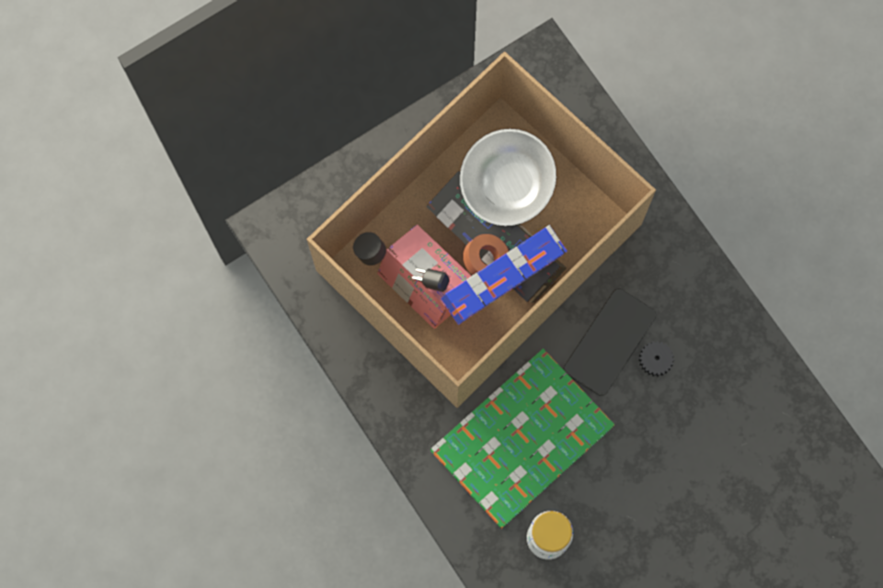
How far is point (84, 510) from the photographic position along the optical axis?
127.64 inches

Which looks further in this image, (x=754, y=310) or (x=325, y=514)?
(x=325, y=514)

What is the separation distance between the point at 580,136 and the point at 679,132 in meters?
1.158

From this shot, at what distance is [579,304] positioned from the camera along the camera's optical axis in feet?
7.882

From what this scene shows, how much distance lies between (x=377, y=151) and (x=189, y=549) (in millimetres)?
1135

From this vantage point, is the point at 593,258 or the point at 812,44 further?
the point at 812,44

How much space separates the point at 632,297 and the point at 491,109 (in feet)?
1.203

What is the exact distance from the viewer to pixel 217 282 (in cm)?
335.8

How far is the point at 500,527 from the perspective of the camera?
2.316 m

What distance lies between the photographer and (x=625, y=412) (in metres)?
2.362

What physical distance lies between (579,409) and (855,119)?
1.406m

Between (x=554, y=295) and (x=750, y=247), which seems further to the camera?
(x=750, y=247)

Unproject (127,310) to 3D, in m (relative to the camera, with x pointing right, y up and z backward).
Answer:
(-0.658, -0.034, -3.344)

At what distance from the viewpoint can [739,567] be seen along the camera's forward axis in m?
2.306

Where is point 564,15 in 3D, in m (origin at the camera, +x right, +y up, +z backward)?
(0.270, 0.613, -3.505)

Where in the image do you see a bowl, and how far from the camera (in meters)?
(508, 177), 2.349 meters

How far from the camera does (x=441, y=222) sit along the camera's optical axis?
95.71 inches

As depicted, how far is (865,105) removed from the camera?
11.326 feet

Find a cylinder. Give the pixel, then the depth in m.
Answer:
[369, 248], 2.311 m
